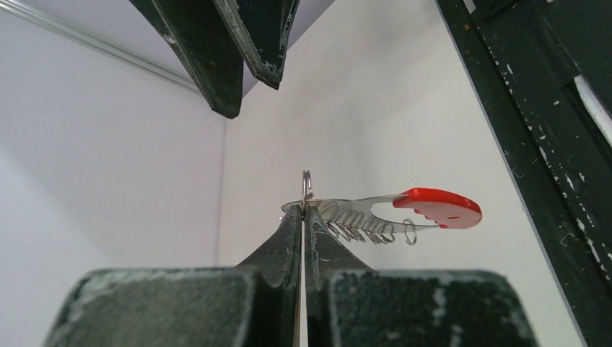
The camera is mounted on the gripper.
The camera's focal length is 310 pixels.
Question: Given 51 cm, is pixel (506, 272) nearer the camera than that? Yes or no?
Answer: yes

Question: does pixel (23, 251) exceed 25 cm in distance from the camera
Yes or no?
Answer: yes

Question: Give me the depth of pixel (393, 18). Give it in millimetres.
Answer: around 551 mm

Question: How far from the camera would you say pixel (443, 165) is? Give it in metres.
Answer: around 0.405 m

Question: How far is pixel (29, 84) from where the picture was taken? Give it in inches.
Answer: around 27.4 in

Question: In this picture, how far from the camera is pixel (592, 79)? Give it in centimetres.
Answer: around 30.2 cm

